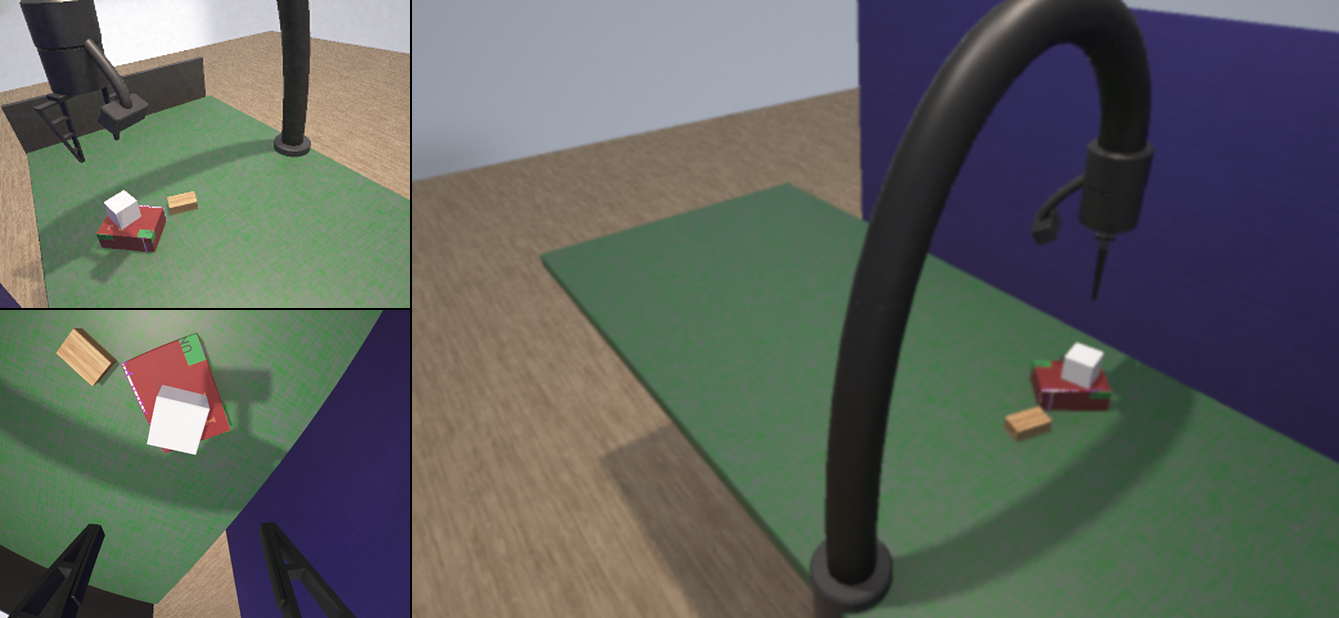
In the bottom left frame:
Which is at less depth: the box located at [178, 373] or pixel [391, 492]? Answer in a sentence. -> Between the box located at [178, 373] and pixel [391, 492], the one that comes first in depth is the box located at [178, 373].
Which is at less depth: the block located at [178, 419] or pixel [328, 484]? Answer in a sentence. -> Between the block located at [178, 419] and pixel [328, 484], the one that comes first in depth is the block located at [178, 419].
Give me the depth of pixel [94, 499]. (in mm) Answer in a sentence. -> Pixel [94, 499] has a depth from the camera of 313 mm.
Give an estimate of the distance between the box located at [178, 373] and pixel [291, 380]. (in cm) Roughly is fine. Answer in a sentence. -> A straight line from the box located at [178, 373] to pixel [291, 380] would be 13 cm long.
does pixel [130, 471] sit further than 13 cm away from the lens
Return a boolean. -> True
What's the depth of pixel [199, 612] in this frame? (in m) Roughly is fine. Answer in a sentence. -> Measured from the camera, pixel [199, 612] is 2.36 m away.
